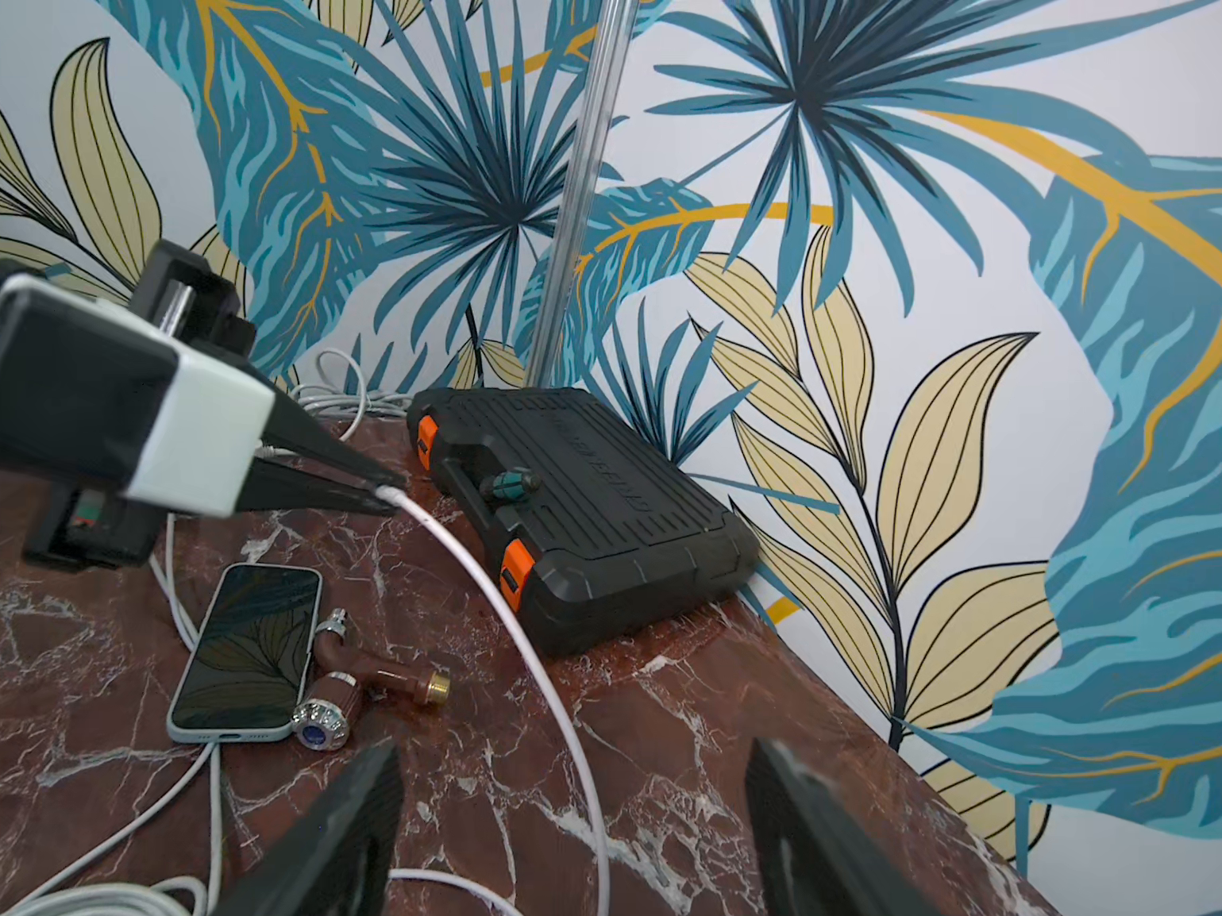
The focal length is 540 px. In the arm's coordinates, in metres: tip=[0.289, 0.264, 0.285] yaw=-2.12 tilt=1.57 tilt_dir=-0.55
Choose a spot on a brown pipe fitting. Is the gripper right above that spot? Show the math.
Brown pipe fitting: at (370, 681)
Where the gripper would land: below the image
Error right in the image ≈ -0.085 m
Error up in the image ≈ 0.220 m
Image right, in the arm's axes = (cos(yaw), sin(yaw)) = (cos(-2.12), sin(-2.12)) = (-0.522, -0.853)
Image up, in the arm's axes = (-sin(yaw), cos(yaw)) = (0.853, -0.522)
Move = error right * image right + error up * image up = -0.085 * (-0.522, -0.853) + 0.220 * (0.853, -0.522) = (0.232, -0.042) m
Goal = tip + move = (0.289, 0.264) + (0.232, -0.042) = (0.521, 0.222) m
Distance to move = sqrt(0.232^2 + (-0.042)^2) = 0.236 m
Lined up (within 0.02 m)? 0.236 >= 0.02, so no
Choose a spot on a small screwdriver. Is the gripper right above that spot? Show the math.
Small screwdriver: at (512, 483)
Where the gripper would land: below the image
Error right in the image ≈ -0.019 m
Error up in the image ≈ 0.379 m
Image right, in the arm's axes = (cos(yaw), sin(yaw)) = (cos(-2.12), sin(-2.12)) = (-0.522, -0.853)
Image up, in the arm's axes = (-sin(yaw), cos(yaw)) = (0.853, -0.522)
Move = error right * image right + error up * image up = -0.019 * (-0.522, -0.853) + 0.379 * (0.853, -0.522) = (0.333, -0.182) m
Goal = tip + move = (0.289, 0.264) + (0.333, -0.182) = (0.622, 0.082) m
Distance to move = sqrt(0.333^2 + (-0.182)^2) = 0.379 m
Lined up (within 0.02 m)? 0.379 >= 0.02, so no
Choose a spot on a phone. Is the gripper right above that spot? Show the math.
Phone: at (250, 652)
Where the gripper would land: below the image
Error right in the image ≈ -0.173 m
Error up in the image ≈ 0.223 m
Image right, in the arm's axes = (cos(yaw), sin(yaw)) = (cos(-2.12), sin(-2.12)) = (-0.522, -0.853)
Image up, in the arm's axes = (-sin(yaw), cos(yaw)) = (0.853, -0.522)
Move = error right * image right + error up * image up = -0.173 * (-0.522, -0.853) + 0.223 * (0.853, -0.522) = (0.281, 0.031) m
Goal = tip + move = (0.289, 0.264) + (0.281, 0.031) = (0.570, 0.295) m
Distance to move = sqrt(0.281^2 + 0.031^2) = 0.283 m
Lined up (within 0.02 m)? 0.283 >= 0.02, so no
